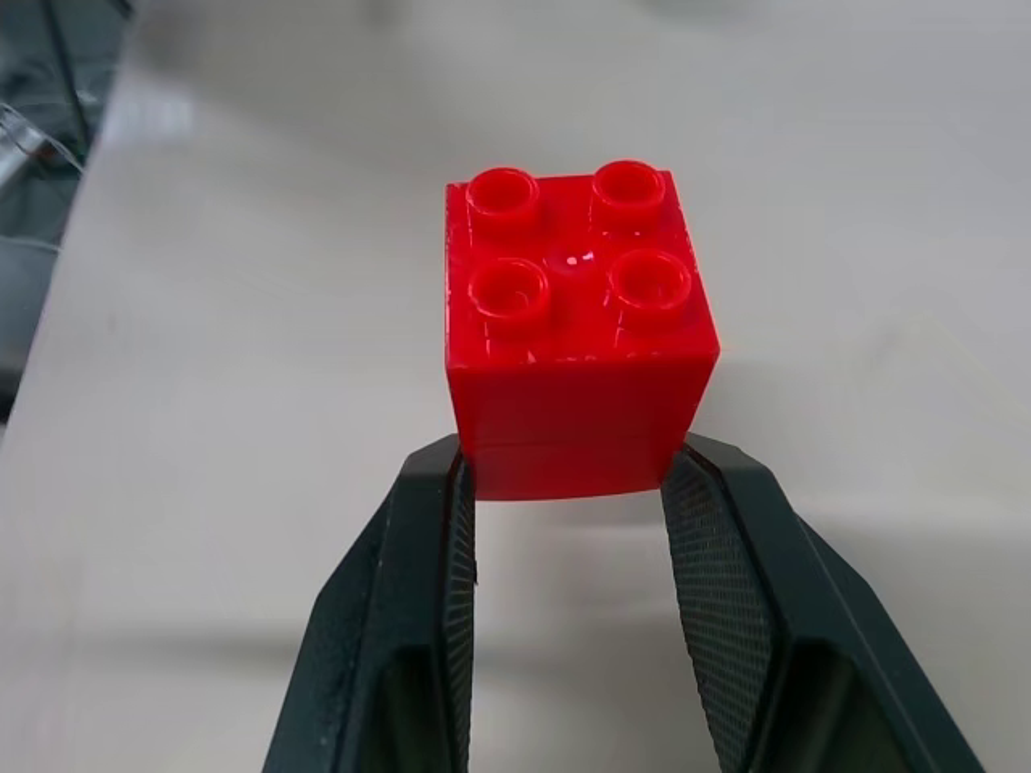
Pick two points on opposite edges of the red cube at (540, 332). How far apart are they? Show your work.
True span ~ 3.2 cm
Endpoints: (447, 338), (713, 323)
Apparent span = sqrt((713 - 447)**2 + (338 - 323)**2) = 266 px
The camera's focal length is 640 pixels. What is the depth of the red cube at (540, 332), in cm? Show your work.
Depth = focal length * true span / apparent span = 640 * 3.2 / 266 = 7.7 cm
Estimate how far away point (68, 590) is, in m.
0.124
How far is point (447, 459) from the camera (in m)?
0.087
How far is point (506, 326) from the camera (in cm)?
7.5
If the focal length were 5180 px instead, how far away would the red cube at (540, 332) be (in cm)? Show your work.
Depth = focal length * true span / apparent span = 5180 * 3.2 / 266 = 62.3 cm
